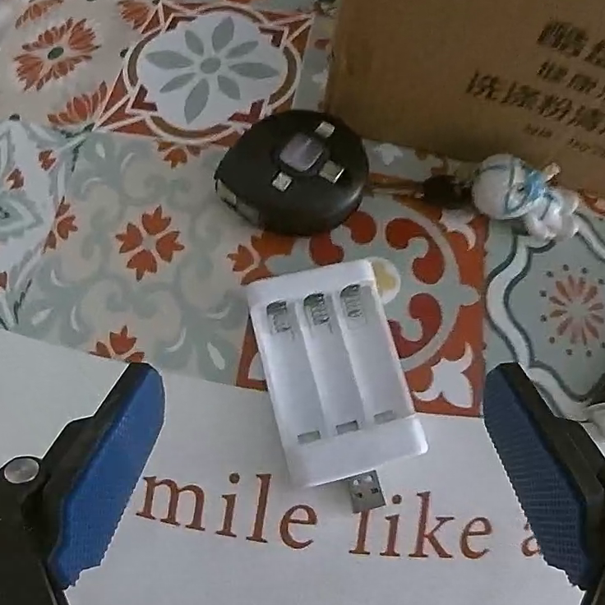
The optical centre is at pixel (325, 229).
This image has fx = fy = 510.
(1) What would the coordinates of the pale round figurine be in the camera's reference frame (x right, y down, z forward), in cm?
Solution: (7.5, -2.0, 19.3)
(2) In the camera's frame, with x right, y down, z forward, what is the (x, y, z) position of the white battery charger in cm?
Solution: (0.8, 6.1, 16.9)
